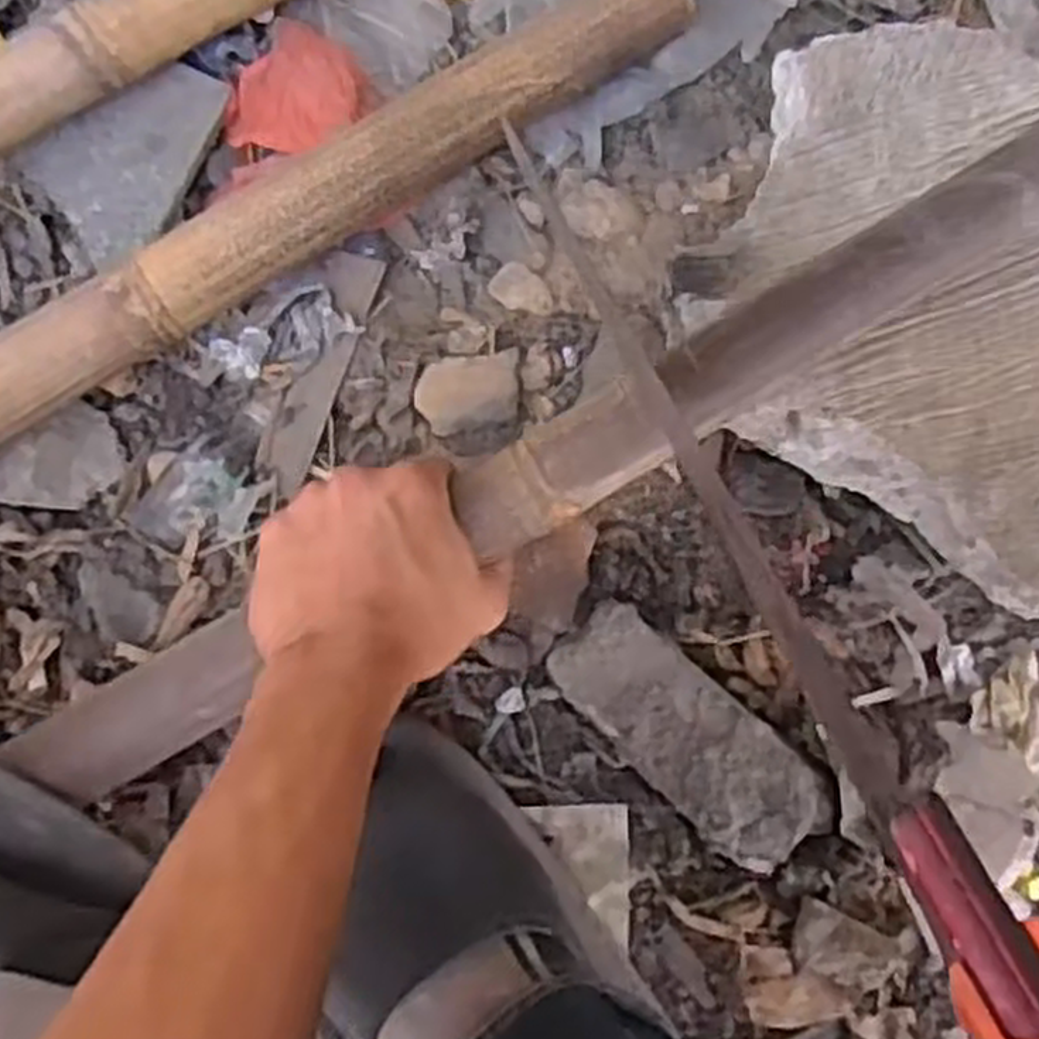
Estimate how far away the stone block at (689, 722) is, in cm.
57.5
